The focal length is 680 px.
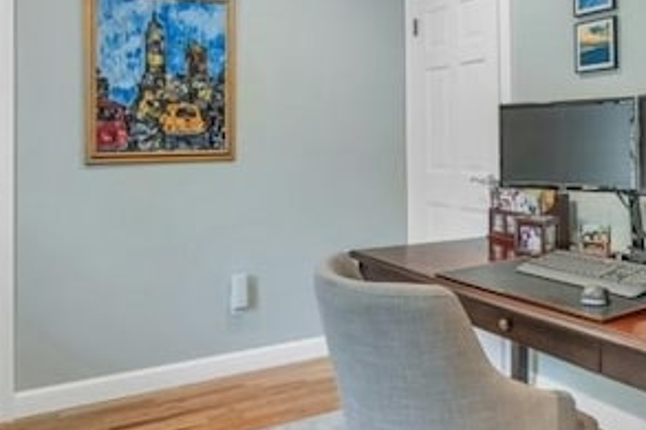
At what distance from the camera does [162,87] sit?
3294mm

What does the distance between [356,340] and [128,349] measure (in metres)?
2.10

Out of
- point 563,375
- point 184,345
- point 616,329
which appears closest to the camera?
point 616,329

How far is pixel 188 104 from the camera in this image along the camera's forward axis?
11.0ft

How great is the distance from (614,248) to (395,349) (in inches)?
56.4

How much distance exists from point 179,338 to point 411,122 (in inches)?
64.9

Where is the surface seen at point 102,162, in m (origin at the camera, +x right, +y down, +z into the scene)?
(-0.98, -0.25, 3.22)

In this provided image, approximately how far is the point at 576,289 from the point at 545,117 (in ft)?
2.82

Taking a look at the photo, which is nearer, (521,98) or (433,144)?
(521,98)

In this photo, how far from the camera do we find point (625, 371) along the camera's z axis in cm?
142

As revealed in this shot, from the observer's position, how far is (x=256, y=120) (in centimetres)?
351

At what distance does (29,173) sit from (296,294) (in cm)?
140

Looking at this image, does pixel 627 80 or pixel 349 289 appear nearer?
pixel 349 289

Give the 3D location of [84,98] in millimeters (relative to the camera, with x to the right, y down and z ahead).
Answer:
(-1048, -536, 3157)

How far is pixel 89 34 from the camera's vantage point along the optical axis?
3.12 metres

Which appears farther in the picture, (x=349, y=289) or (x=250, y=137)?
(x=250, y=137)

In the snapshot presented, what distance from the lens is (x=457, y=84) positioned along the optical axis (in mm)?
3407

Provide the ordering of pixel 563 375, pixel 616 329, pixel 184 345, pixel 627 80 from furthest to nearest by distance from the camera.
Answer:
pixel 184 345
pixel 563 375
pixel 627 80
pixel 616 329

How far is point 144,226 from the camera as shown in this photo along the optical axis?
3.34 meters

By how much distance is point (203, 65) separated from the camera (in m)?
3.35

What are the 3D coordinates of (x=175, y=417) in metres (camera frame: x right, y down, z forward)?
(-0.60, 0.83, 3.09)

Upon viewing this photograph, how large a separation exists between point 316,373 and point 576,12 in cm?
211

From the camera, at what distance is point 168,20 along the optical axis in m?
3.26
